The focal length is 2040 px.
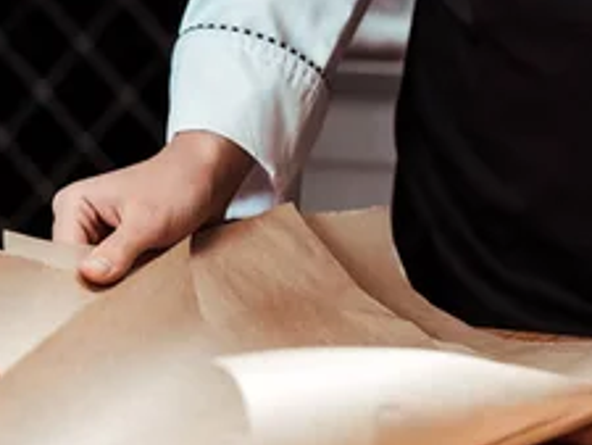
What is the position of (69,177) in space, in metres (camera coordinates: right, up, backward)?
(-0.32, 0.06, -2.87)

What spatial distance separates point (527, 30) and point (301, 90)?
170 mm

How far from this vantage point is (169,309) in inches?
45.2

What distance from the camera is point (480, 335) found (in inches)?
51.4

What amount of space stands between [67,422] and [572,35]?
0.61 meters

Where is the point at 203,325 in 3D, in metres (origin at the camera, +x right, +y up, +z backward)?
(-0.05, -0.06, -1.15)

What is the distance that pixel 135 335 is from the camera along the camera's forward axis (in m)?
1.10

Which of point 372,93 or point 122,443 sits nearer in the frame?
point 122,443

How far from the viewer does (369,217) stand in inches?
53.8

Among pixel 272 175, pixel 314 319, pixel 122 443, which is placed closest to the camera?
pixel 122 443

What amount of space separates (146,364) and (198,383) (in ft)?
0.16

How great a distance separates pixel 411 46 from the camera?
5.41 ft

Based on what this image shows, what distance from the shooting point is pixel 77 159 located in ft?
9.38

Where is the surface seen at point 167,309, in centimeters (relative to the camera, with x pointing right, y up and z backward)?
(-7, -5, -115)

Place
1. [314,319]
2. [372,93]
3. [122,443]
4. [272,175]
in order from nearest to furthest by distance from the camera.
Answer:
1. [122,443]
2. [314,319]
3. [272,175]
4. [372,93]

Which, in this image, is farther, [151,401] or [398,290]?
[398,290]

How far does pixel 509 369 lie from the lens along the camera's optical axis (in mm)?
1031

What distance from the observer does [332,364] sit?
974 millimetres

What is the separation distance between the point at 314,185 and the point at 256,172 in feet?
2.84

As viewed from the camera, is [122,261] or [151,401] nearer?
[151,401]

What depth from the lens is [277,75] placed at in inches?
58.1

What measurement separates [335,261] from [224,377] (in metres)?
0.33

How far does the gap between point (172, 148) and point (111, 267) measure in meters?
0.20
